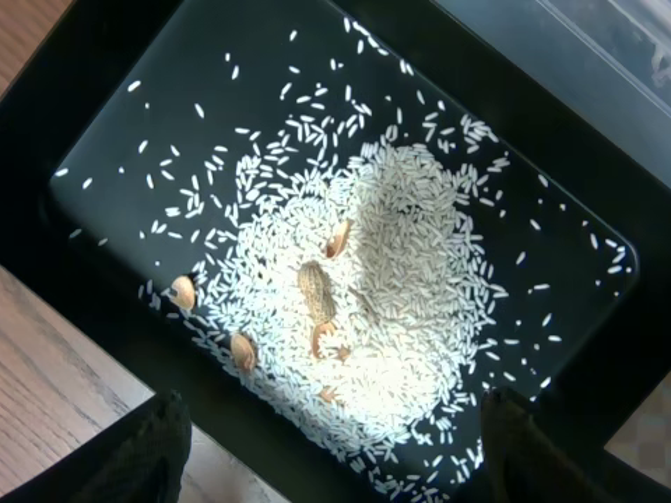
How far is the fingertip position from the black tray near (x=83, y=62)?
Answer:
185 mm
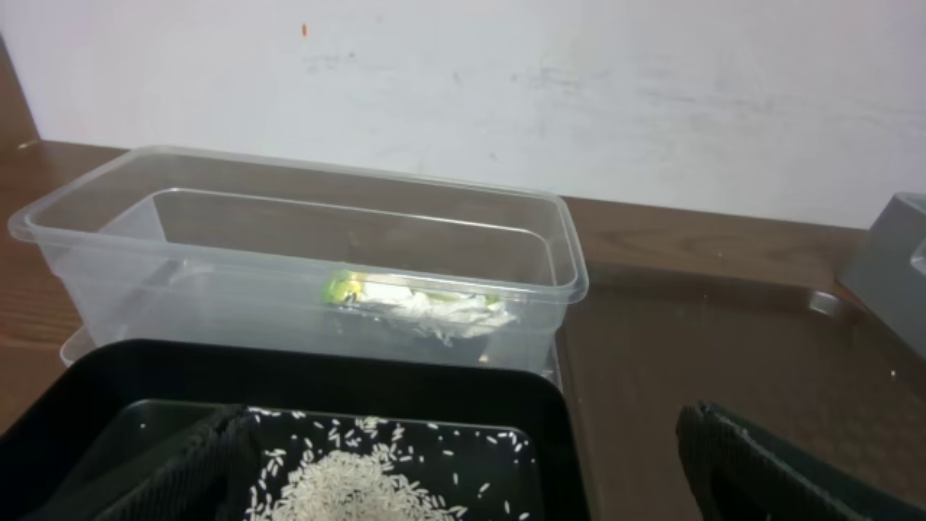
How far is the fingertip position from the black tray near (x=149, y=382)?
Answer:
264 mm
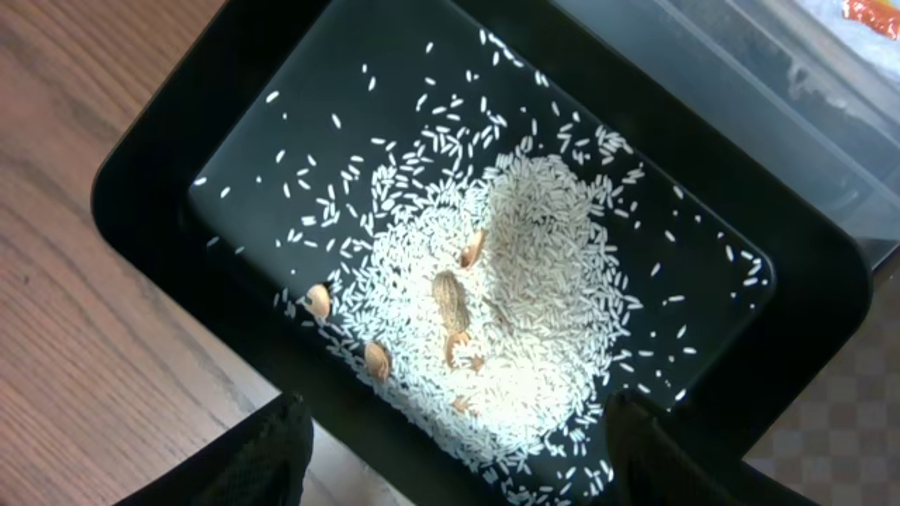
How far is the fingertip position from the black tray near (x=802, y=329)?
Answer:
171 mm
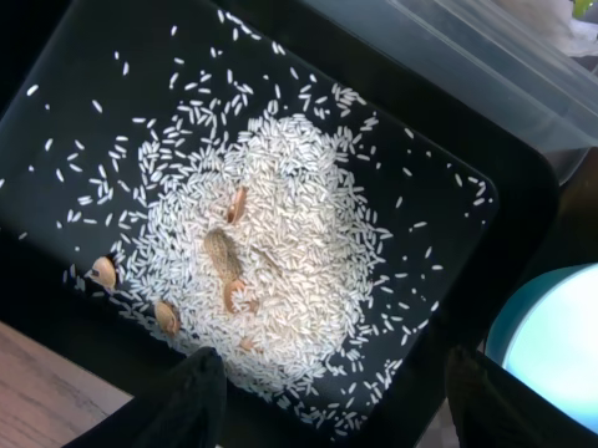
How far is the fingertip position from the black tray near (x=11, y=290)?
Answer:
179 mm
